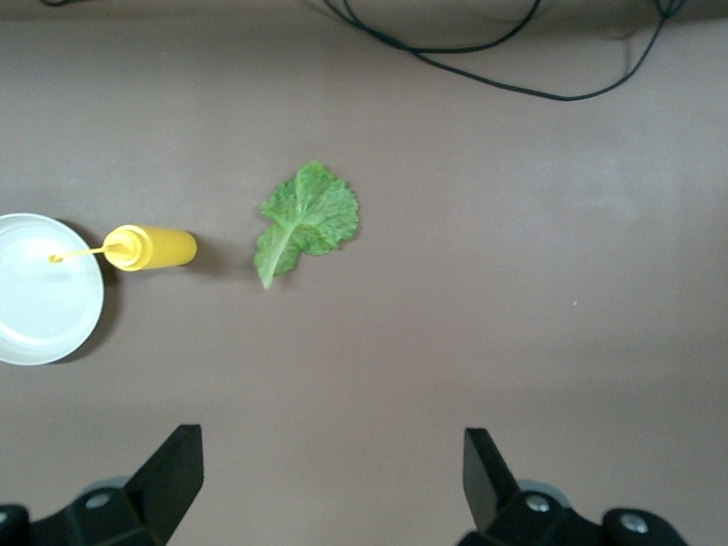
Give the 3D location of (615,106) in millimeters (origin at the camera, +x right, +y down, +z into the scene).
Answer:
(338, -223, 595)

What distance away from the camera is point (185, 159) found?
59.7 centimetres

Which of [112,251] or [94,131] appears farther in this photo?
[94,131]

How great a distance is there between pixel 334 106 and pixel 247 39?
144mm

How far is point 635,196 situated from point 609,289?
13.0 centimetres

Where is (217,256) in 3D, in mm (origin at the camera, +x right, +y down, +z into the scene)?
(-198, -22, 604)

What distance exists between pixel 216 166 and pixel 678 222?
632 mm

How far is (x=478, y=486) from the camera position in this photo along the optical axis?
5.00 inches

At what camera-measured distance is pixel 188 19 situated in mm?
587

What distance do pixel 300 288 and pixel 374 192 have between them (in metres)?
0.163

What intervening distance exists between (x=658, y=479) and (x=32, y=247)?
0.916m

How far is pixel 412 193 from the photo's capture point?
23.65 inches

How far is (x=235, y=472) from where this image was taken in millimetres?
618

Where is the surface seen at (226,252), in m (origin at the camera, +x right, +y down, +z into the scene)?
(-0.185, -0.028, 0.604)

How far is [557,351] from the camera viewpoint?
610 millimetres

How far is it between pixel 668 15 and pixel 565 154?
0.225 metres

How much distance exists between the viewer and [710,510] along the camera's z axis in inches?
24.41

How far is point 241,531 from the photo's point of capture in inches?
24.47

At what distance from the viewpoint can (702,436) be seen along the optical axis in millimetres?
616

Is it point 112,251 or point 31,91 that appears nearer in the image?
point 112,251
